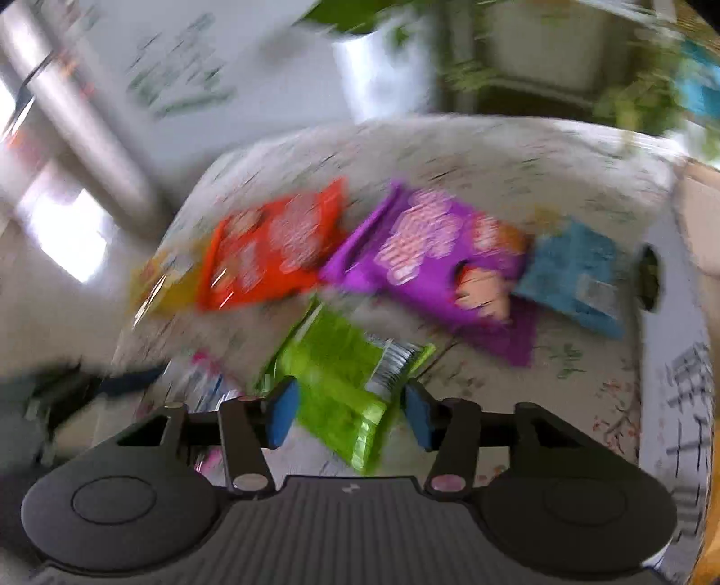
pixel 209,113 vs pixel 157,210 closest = pixel 209,113
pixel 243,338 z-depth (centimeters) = 20.3
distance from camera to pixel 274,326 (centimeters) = 20.2
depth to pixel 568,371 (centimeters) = 14.8
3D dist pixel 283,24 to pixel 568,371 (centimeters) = 34.9
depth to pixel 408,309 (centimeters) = 18.7
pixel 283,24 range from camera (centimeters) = 22.0
